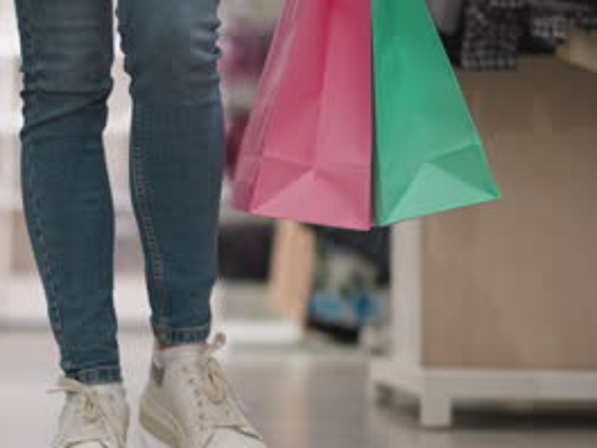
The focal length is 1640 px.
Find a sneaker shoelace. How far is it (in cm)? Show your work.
Position in the image: (213, 392)
Edge pixels: (206, 345), (222, 426)
Size in pixels = √((222 − 206)² + (426 − 345)²) = 83 px
Physical size ≈ 9.0 cm
Depth = focal length × physical size ÷ size in pixels = 1640 × 9.0 ÷ 83 = 177.8 cm
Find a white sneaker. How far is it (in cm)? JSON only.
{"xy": [206, 424], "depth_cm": 176.4}
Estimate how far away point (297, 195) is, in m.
1.772
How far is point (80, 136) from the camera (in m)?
1.771
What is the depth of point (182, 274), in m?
1.787
